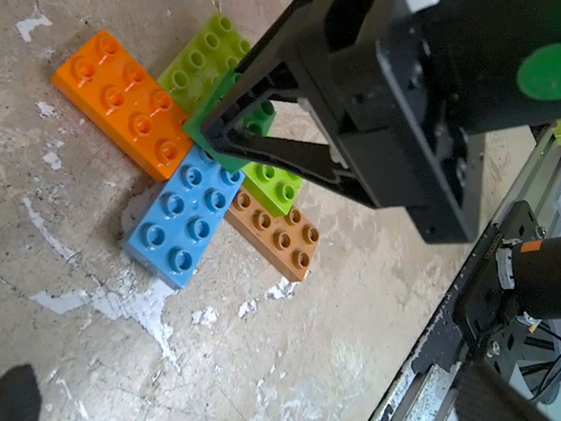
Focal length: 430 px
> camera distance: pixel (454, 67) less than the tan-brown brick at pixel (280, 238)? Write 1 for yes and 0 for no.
1
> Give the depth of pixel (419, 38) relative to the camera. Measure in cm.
approximately 10.7 centimeters
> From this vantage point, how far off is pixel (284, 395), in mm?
approximately 241 millimeters
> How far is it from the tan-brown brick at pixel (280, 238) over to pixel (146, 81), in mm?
approximately 104 millimeters
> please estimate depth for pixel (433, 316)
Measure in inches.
approximately 13.8 inches
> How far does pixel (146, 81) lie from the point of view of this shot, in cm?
approximately 19.2 centimeters
